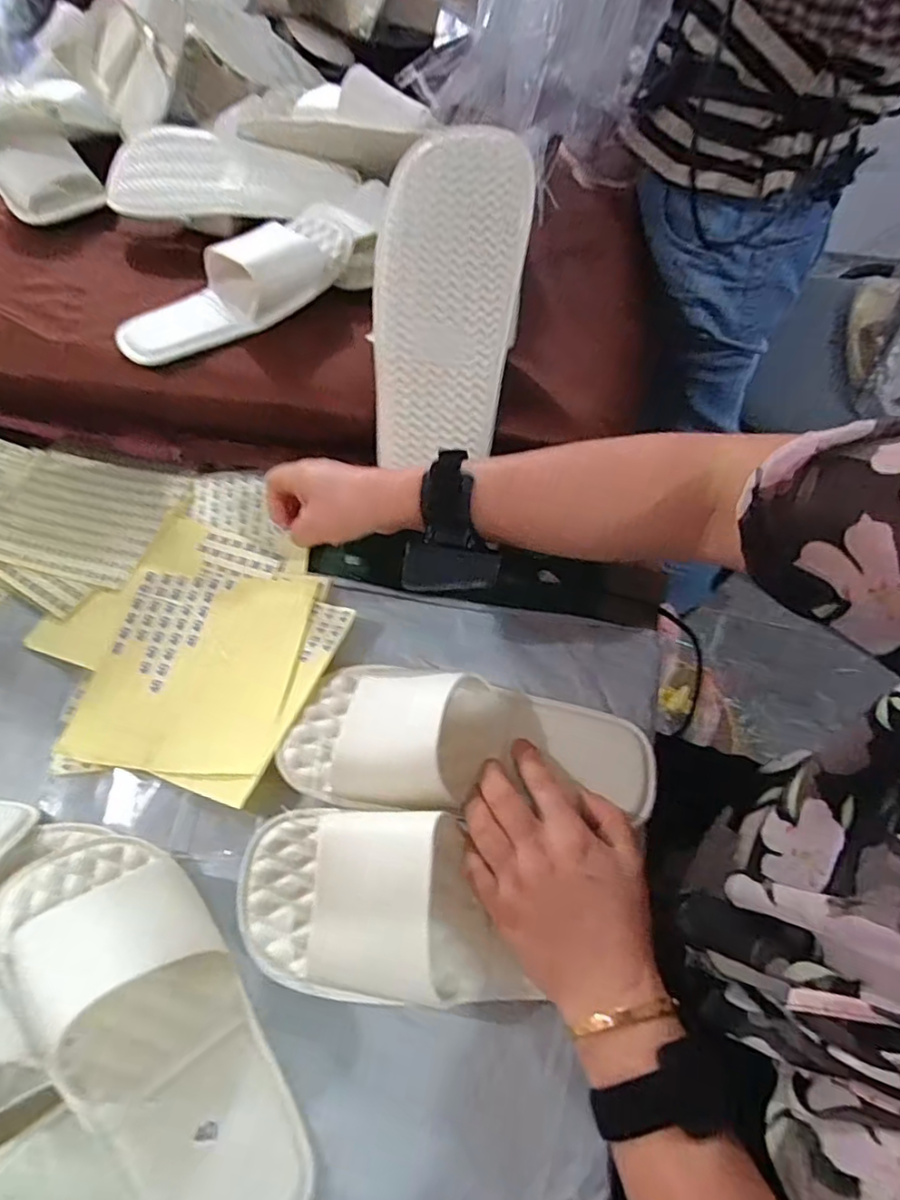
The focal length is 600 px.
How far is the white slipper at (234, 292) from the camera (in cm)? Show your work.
Opposite edges: (115, 335), (358, 236)
Real size across the line of sight ≈ 24.5 cm
Size in pixels = √((358 - 115)² + (335 - 236)²) = 262 px
Depth = focal length × real size / size in pixels = 600 × 24.5 / 262 = 56.1 cm
